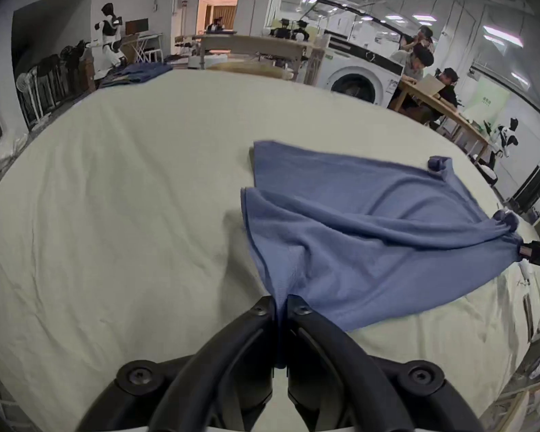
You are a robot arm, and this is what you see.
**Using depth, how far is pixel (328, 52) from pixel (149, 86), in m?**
1.055 m.

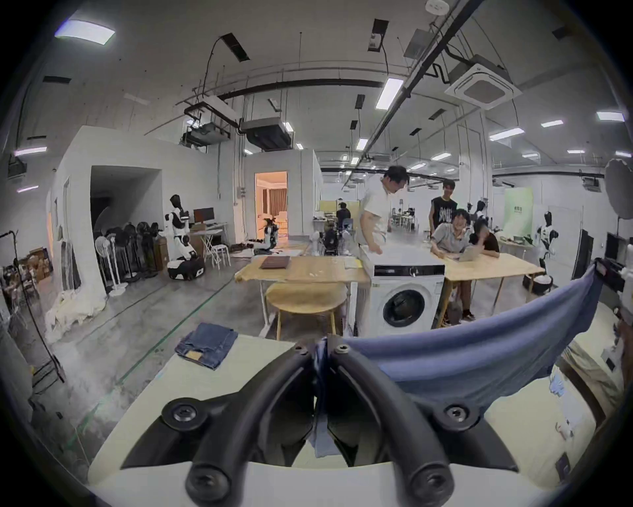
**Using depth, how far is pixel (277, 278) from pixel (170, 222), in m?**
2.679 m.

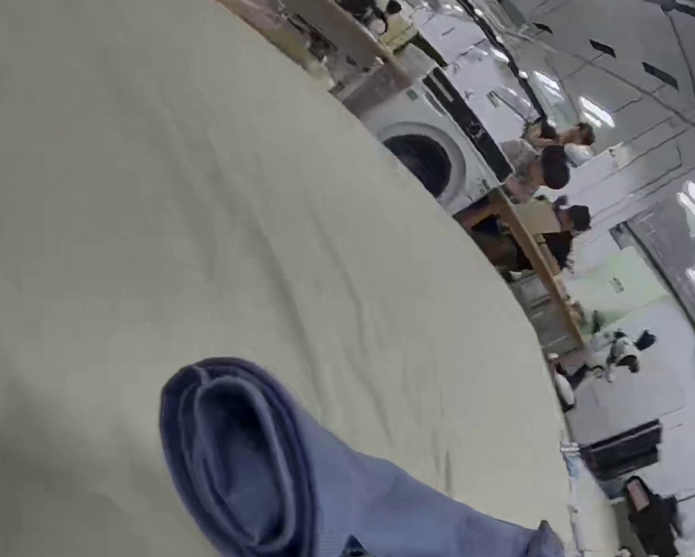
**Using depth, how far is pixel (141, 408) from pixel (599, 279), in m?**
6.163 m.

